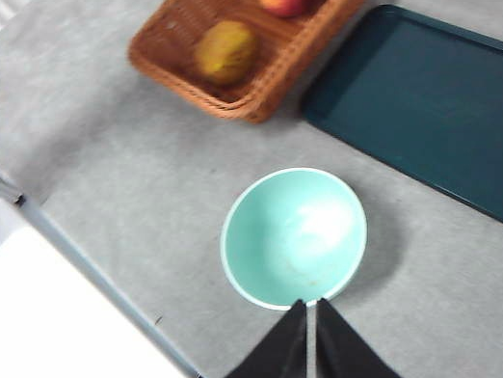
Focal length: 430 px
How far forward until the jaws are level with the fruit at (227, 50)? The fruit at (227, 50) is 37.9 cm ahead.
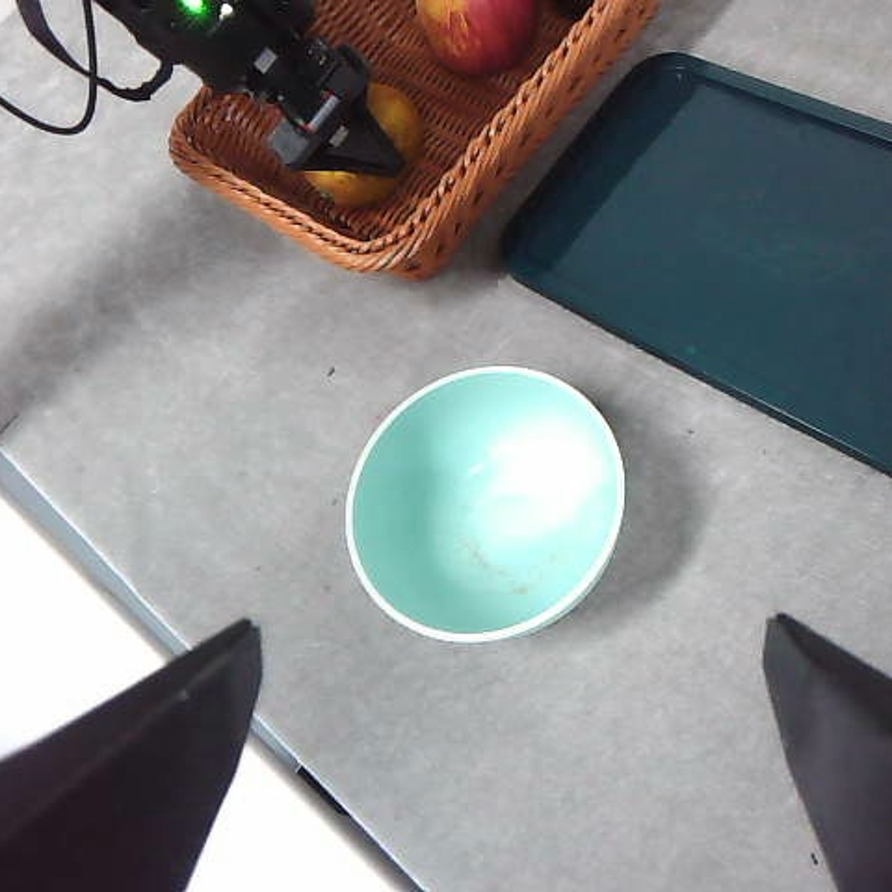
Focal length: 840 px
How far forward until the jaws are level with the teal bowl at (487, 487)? The teal bowl at (487, 487) is 26.7 cm ahead.
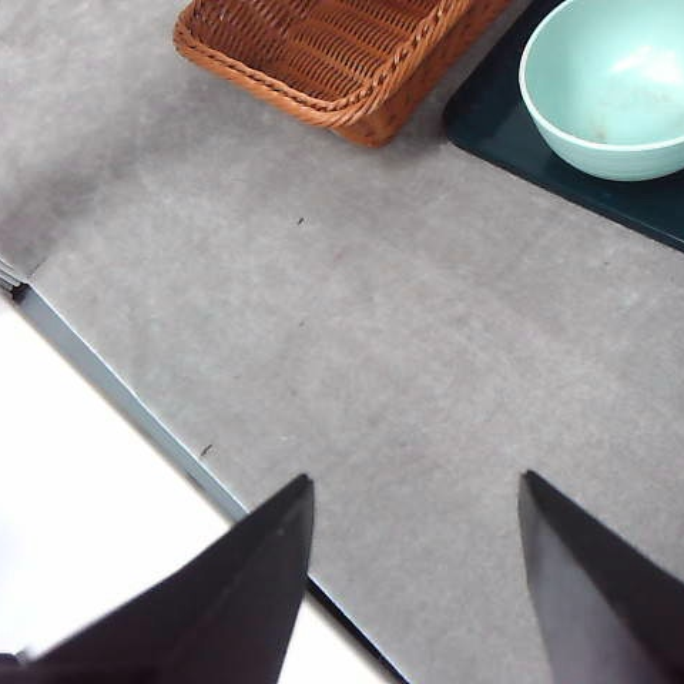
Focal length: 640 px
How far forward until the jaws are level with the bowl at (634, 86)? The bowl at (634, 86) is 30.9 cm ahead.
